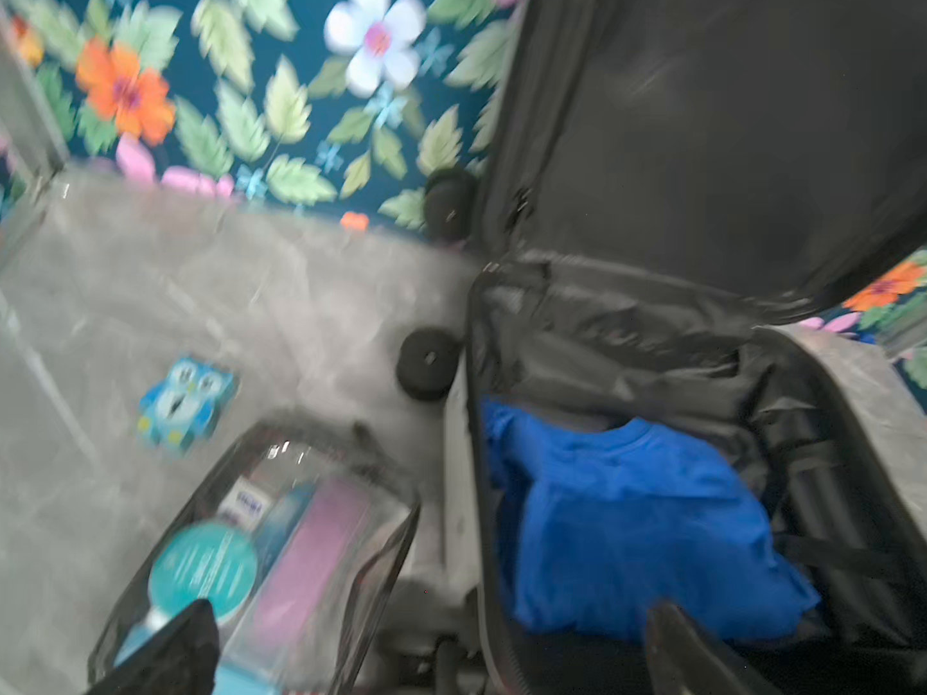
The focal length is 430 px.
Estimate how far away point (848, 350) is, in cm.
64.1
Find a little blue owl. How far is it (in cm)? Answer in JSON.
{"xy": [183, 404], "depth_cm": 34.7}
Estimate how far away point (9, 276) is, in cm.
39.8
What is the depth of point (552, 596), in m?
0.268
